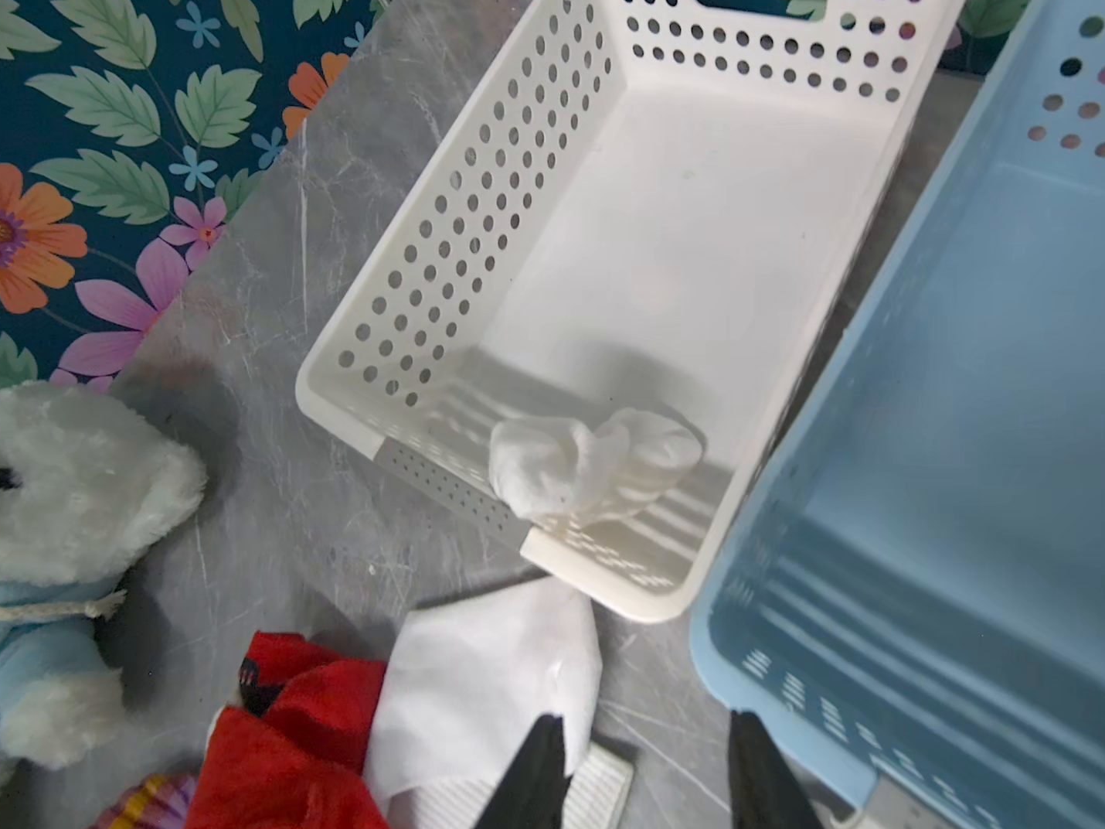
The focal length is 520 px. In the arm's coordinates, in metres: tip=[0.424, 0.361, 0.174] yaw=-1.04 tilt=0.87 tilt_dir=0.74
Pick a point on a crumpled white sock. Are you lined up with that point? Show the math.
Crumpled white sock: pixel (593, 467)
Going straight down, the gripper lands at: (713, 700)
Error right in the image ≈ -0.034 m
Error up in the image ≈ 0.078 m
Image right, in the arm's axes = (cos(yaw), sin(yaw)) = (cos(-1.04), sin(-1.04)) = (0.506, -0.862)
Image up, in the arm's axes = (-sin(yaw), cos(yaw)) = (0.862, 0.506)
Move = error right × image right + error up × image up = -0.034 × (0.506, -0.862) + 0.078 × (0.862, 0.506) = (0.050, 0.069) m
Target = tip + move = (0.424, 0.361) + (0.050, 0.069) = (0.474, 0.430) m
Distance to move = √(0.050² + 0.069²) = 0.085 m
Lined up (within 0.02 m)? 0.085 ≥ 0.02, so no
